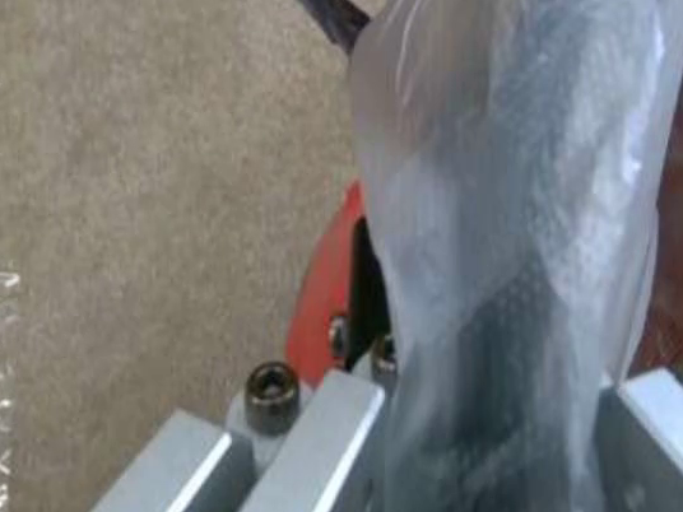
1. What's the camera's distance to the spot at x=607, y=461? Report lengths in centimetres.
around 9.3 centimetres
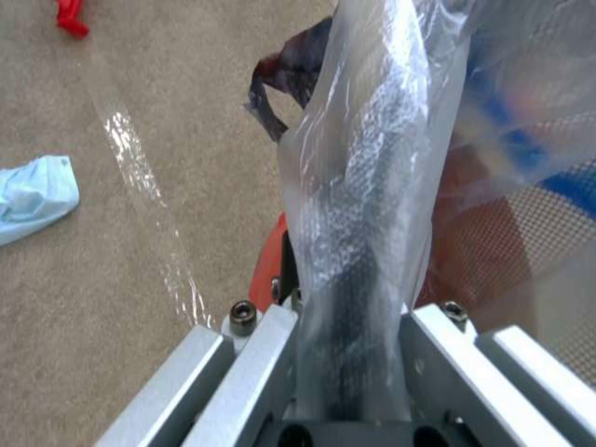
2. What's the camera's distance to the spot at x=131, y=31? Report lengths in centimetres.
around 57.1 centimetres
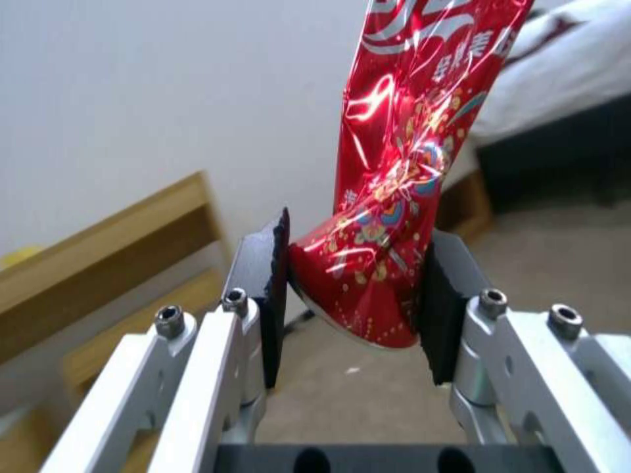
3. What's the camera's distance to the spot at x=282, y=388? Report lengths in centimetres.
around 134.2 centimetres
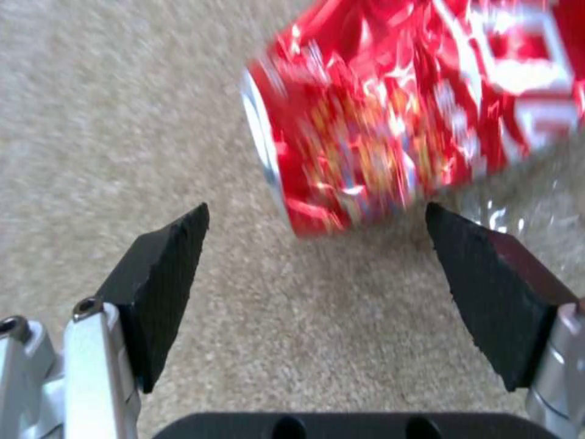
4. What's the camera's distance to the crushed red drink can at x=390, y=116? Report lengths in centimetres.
around 10.3 centimetres
